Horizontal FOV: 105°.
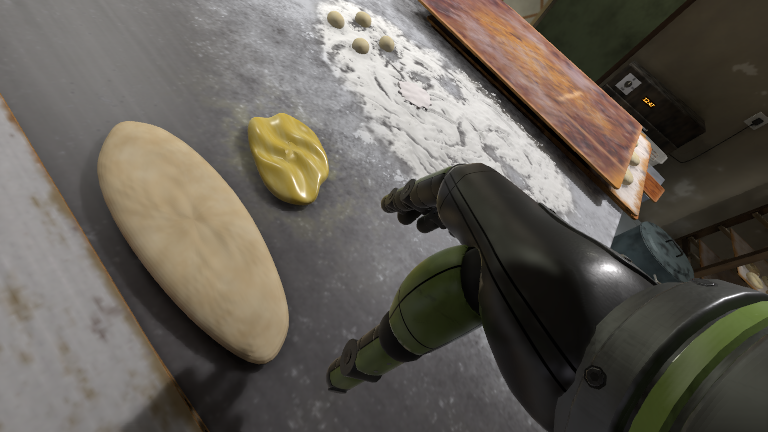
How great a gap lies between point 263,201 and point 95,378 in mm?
194

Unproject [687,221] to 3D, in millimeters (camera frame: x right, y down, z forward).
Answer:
(2451, 44, 2389)

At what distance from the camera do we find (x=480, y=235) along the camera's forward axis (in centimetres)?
9.8

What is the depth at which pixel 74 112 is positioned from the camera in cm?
29.9

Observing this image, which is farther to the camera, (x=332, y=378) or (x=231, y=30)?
(x=231, y=30)

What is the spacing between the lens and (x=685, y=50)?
2.013m

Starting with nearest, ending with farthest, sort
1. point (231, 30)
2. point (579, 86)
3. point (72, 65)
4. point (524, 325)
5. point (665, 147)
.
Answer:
point (524, 325), point (72, 65), point (231, 30), point (579, 86), point (665, 147)

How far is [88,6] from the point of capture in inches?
14.68

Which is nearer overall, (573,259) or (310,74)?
(573,259)

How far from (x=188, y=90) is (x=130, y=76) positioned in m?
0.058

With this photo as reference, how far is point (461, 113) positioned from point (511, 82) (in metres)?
0.210

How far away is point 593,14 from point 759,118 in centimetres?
184.1

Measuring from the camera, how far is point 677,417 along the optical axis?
0.046 metres

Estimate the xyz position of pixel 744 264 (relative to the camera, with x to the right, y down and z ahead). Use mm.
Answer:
(1990, 268, 1634)

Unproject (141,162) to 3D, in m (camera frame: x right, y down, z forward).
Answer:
(-0.230, -0.051, 0.280)

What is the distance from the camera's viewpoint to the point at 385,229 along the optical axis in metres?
0.388

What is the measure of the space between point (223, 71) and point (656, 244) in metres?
2.142

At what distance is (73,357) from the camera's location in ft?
0.654

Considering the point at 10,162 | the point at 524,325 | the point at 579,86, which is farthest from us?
the point at 579,86

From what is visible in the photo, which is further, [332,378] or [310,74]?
[310,74]

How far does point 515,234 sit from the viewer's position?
3.43 inches

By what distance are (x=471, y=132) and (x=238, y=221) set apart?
0.483 m

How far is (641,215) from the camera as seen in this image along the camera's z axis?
2.574 m
